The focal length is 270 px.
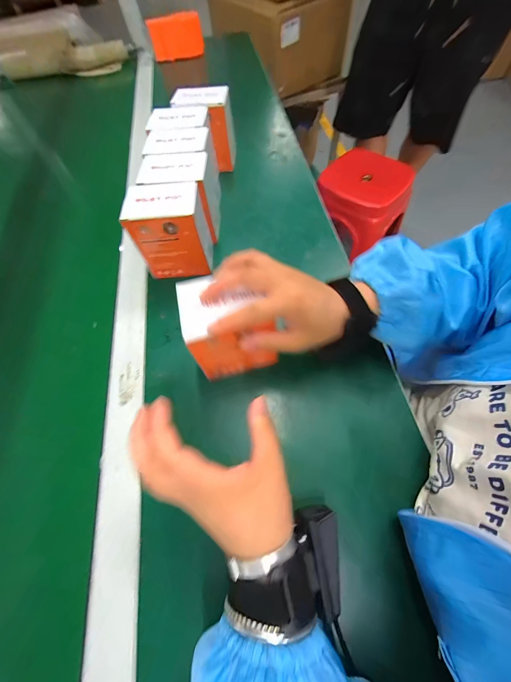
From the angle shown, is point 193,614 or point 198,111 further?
point 198,111

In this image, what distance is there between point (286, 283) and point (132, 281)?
254mm

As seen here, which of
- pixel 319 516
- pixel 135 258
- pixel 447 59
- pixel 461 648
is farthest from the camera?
pixel 447 59

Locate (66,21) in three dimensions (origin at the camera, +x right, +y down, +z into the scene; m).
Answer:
(-0.963, -1.622, 1.395)

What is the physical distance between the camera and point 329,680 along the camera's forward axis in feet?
0.516

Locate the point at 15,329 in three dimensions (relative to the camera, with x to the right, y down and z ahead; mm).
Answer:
(-503, -23, 568)

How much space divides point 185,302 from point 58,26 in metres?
2.159

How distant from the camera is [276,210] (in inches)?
18.17

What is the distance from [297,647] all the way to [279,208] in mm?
513

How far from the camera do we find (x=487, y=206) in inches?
57.77

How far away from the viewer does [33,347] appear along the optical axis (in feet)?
1.913

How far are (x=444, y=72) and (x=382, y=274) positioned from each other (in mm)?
1213

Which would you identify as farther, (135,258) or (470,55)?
(470,55)

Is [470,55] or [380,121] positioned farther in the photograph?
[380,121]

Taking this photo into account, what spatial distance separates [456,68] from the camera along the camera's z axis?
35.75 inches

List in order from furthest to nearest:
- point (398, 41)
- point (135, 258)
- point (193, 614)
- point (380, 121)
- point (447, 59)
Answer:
point (380, 121) > point (447, 59) > point (398, 41) > point (135, 258) > point (193, 614)

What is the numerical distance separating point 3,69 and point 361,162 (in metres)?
1.101

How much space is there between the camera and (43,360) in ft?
1.924

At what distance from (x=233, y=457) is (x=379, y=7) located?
1137 mm

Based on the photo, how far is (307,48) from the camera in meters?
1.027

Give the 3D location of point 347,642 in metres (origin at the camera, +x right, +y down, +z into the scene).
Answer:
(0.074, 0.242, 0.210)

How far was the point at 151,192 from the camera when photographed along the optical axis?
1.092ft

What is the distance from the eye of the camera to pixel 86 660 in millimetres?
211
